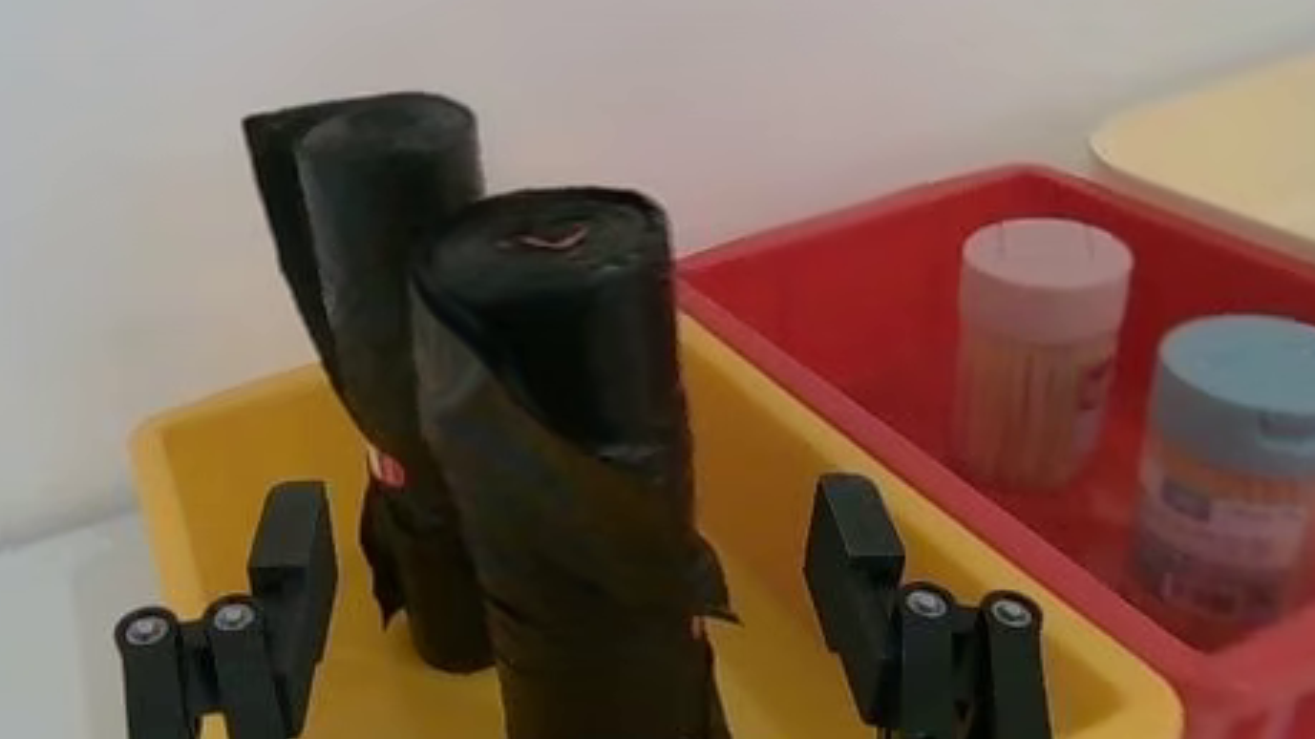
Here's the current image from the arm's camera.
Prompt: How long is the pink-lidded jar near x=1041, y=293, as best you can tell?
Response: Approximately 3.5 in.

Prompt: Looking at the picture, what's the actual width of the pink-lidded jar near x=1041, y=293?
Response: Approximately 1.8 in.

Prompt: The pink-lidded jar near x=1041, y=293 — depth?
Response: Approximately 13.4 in.

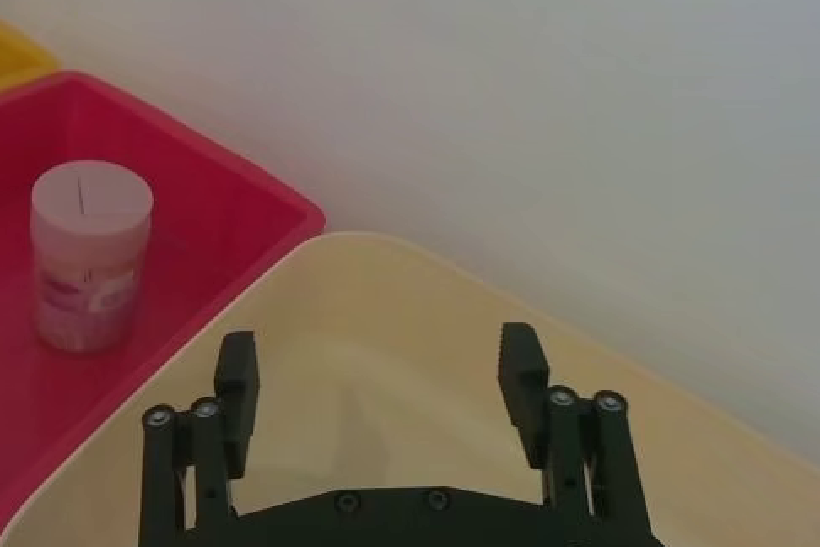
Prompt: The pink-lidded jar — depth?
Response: Approximately 10.7 in.

